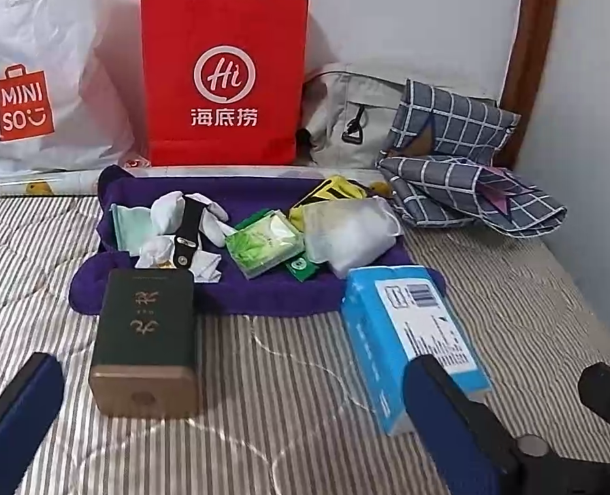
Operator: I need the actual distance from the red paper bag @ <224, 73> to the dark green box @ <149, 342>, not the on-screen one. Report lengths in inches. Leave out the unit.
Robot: 15.6
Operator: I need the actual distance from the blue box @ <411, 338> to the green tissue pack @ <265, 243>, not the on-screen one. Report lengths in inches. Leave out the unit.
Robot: 7.7
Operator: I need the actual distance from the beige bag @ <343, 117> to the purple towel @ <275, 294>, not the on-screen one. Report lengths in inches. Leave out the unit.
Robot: 13.8
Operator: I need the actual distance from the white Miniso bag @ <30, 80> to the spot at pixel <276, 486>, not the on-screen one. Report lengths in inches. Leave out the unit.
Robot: 21.1
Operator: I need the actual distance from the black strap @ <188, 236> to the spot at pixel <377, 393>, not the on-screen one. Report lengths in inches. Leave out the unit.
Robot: 10.1
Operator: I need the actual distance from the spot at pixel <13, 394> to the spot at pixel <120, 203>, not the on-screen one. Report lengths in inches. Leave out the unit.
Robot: 17.9
